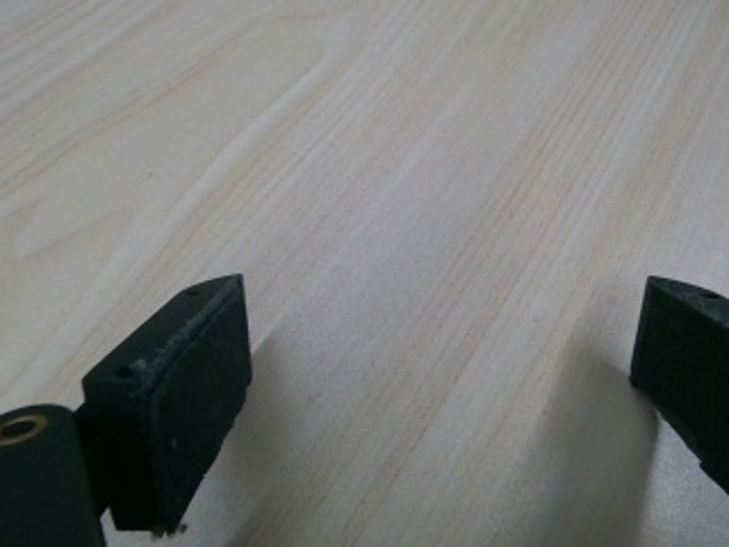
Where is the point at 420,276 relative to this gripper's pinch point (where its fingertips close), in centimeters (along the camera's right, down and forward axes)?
(-0.5, -0.7, 0.1)

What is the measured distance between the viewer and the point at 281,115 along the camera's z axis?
5.50 inches

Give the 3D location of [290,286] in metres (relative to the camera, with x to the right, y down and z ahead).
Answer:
(-0.017, 0.003, 0.114)

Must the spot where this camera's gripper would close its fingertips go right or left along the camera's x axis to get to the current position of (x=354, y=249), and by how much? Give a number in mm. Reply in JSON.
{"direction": "left", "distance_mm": 20}

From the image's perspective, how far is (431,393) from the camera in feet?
0.332

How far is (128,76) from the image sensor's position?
150 mm

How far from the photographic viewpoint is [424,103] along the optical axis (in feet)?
0.458

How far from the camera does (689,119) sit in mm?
133

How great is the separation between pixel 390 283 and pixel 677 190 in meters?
0.079

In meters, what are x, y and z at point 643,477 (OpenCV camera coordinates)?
(0.054, 0.039, 0.091)

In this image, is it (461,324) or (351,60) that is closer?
(461,324)

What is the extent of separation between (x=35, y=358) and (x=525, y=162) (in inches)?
4.85

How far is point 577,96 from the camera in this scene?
139 mm

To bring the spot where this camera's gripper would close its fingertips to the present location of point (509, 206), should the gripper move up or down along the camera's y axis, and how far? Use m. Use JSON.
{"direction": "up", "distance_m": 0.024}

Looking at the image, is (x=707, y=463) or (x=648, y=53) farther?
(x=648, y=53)

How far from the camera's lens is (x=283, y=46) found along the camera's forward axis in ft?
0.504

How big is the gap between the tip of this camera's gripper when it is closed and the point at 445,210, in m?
0.025

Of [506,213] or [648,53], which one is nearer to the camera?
[506,213]

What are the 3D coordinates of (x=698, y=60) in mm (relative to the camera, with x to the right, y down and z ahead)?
(103, -66, 144)

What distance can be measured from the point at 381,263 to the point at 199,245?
0.044 meters

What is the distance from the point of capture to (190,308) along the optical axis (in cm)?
7.6

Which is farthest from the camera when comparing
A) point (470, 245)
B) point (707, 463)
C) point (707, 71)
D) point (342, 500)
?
point (707, 71)

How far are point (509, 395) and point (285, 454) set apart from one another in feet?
0.151

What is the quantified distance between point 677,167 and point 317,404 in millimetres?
110

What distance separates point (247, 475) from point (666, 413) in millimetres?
79

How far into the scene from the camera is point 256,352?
0.107m

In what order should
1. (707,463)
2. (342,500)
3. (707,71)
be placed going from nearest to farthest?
(707,463), (342,500), (707,71)
